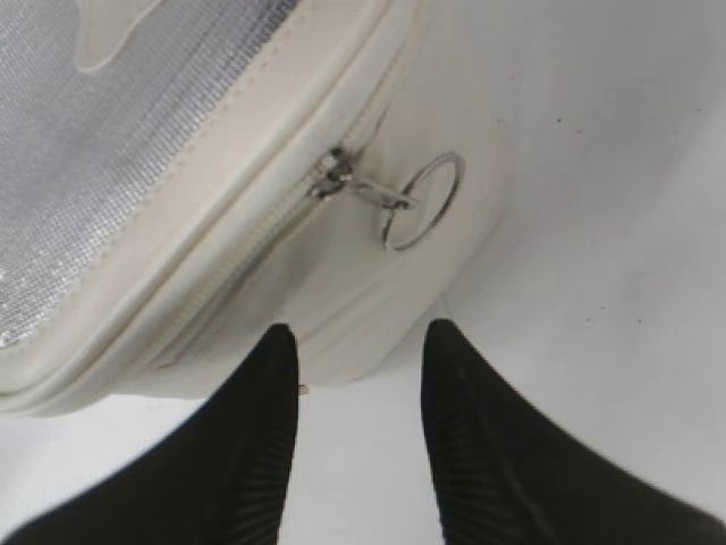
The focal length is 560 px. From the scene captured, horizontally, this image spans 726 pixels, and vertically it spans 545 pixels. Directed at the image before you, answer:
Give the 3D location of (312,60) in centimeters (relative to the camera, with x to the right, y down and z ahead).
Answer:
(-1.0, -3.8, 11.0)

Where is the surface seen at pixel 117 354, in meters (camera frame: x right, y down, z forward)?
(-0.052, 0.021, 0.117)

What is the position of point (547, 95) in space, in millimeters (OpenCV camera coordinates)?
(73, -63, 226)

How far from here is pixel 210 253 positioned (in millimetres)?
113

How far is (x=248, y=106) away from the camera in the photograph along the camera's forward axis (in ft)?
0.37

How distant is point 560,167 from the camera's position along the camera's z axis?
221mm

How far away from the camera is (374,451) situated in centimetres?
23.5

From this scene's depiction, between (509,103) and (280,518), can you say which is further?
(509,103)

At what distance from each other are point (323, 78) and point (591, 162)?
5.69 inches

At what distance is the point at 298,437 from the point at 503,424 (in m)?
0.19

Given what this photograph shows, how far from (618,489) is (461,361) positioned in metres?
0.04

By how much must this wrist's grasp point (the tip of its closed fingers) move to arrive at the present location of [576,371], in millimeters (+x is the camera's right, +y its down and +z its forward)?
(80, 20, 89)

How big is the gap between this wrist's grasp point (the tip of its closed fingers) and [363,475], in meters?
0.13

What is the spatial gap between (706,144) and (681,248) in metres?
0.04

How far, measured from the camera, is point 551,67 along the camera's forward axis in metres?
0.23

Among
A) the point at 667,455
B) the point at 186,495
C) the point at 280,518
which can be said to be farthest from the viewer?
the point at 667,455

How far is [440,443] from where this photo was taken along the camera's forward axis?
0.333ft

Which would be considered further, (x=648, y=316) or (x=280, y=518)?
(x=648, y=316)

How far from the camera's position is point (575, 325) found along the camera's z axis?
0.21 meters

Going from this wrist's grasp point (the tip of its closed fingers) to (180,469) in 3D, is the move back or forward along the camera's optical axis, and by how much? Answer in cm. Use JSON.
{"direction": "back", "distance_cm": 5.2}

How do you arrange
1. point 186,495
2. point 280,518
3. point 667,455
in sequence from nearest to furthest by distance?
point 186,495
point 280,518
point 667,455

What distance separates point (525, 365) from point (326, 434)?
0.300 feet

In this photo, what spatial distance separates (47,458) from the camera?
31.2 centimetres

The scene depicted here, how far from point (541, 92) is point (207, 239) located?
0.546ft

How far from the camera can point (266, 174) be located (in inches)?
4.31

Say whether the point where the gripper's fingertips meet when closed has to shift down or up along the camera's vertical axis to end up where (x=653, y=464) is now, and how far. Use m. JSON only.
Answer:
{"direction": "down", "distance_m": 0.049}
